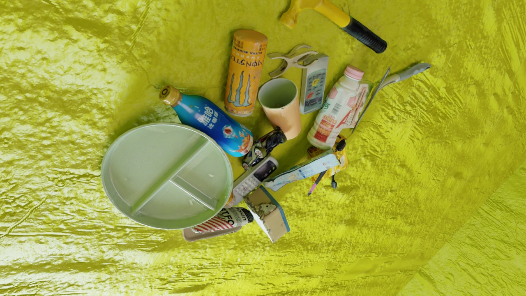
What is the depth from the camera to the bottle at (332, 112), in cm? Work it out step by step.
Edges: (357, 68), (316, 147)
Actual span across the line of sight ≈ 20.6 cm
Span in the image = sqrt((357 - 316)^2 + (147 - 68)^2) = 89 px
Focal length ≈ 380 px
Distance from the camera = focal length * actual span / span in the image = 380 * 20.6 / 89 = 88.0 cm
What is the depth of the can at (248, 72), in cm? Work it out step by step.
Edges: (252, 30), (235, 116)
Actual span across the line of sight ≈ 15.5 cm
Span in the image = sqrt((252 - 235)^2 + (116 - 30)^2) = 88 px
Distance from the camera = focal length * actual span / span in the image = 380 * 15.5 / 88 = 66.9 cm
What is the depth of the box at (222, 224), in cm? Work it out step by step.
Edges: (182, 231), (253, 215)
Actual span across the line of sight ≈ 17.0 cm
Span in the image = sqrt((253 - 182)^2 + (231 - 215)^2) = 73 px
Distance from the camera = focal length * actual span / span in the image = 380 * 17.0 / 73 = 88.5 cm
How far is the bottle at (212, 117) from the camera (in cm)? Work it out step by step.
Edges: (161, 89), (251, 148)
Actual span across the line of sight ≈ 19.4 cm
Span in the image = sqrt((251 - 161)^2 + (148 - 89)^2) = 108 px
Distance from the camera = focal length * actual span / span in the image = 380 * 19.4 / 108 = 68.3 cm
